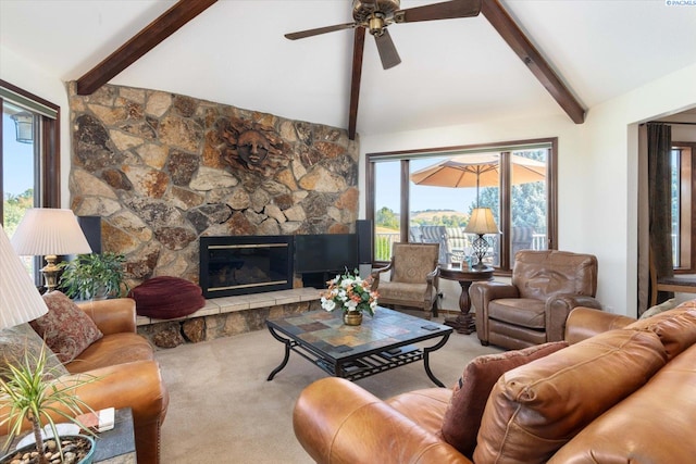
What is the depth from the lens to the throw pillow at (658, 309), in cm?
204.6
